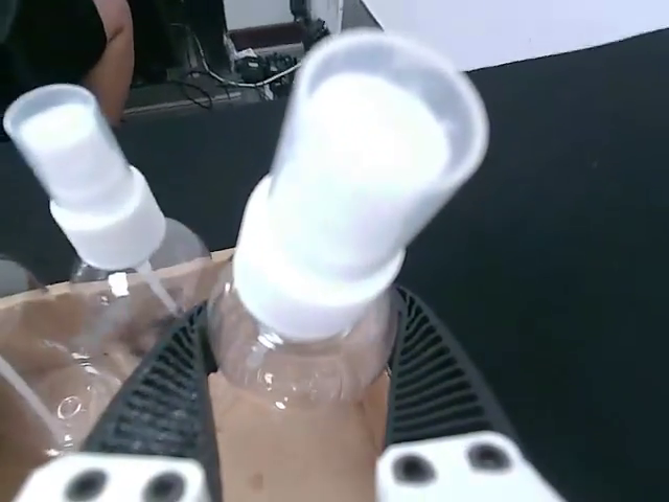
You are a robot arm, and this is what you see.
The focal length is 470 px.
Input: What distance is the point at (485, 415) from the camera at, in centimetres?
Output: about 8.8cm
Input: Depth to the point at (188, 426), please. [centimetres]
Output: about 8.8cm
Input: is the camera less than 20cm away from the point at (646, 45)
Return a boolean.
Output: false
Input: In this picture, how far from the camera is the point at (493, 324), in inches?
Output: about 8.9in
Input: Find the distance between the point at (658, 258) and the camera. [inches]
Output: about 10.1in
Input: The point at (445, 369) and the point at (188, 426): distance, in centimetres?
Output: about 5.2cm
